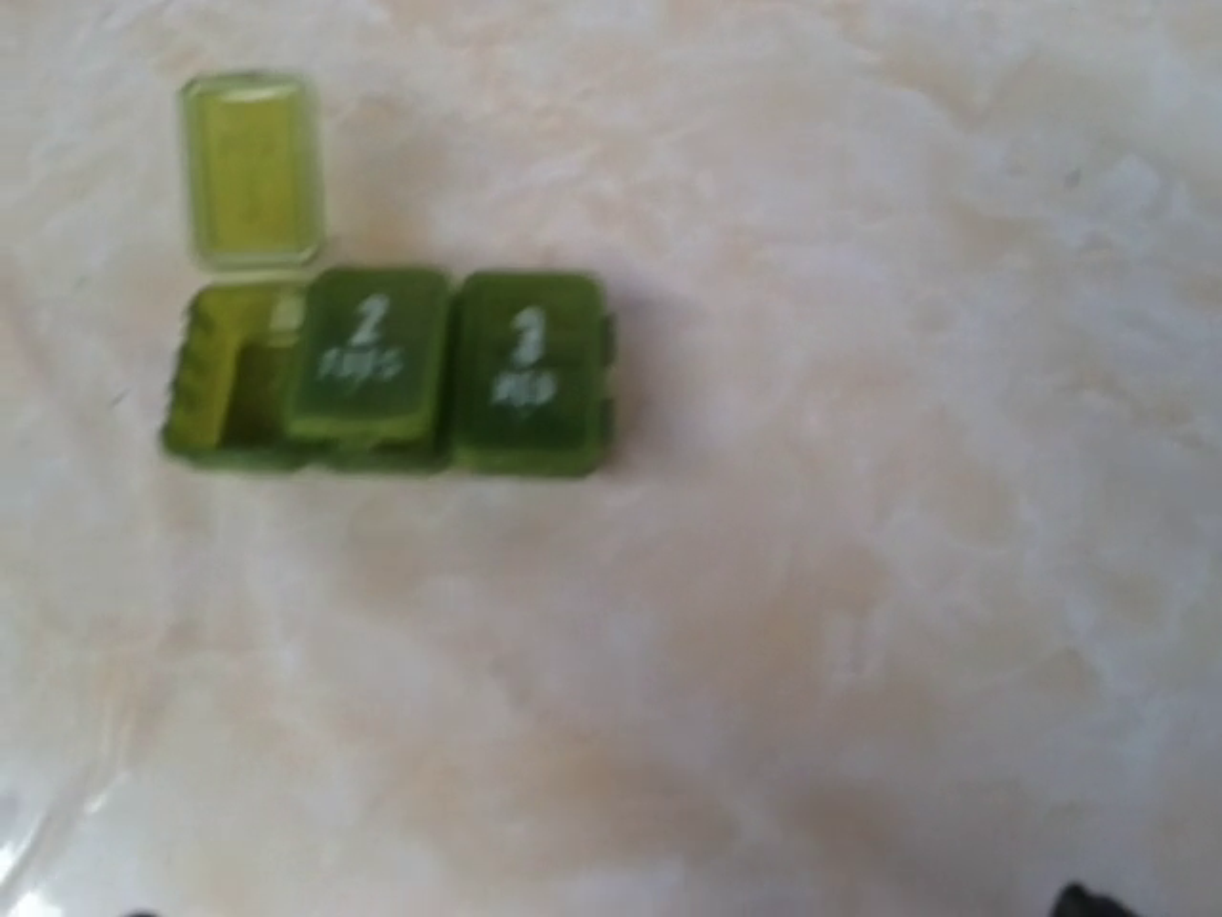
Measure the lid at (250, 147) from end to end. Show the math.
Real size ≈ 4.0 cm
Opposite edges: (245, 74), (260, 268)
Apparent size = √((260 - 245)² + (268 - 74)²) = 195 px
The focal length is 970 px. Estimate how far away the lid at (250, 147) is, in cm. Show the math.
Depth = focal length · real size / apparent size = 970 · 4.0 / 195 = 19.9 cm
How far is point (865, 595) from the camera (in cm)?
18.8
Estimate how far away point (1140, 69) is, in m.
0.23
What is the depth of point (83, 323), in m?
0.22
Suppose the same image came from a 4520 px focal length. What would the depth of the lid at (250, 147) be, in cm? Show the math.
Depth = focal length · real size / apparent size = 4520 · 4.0 / 195 = 92.7 cm
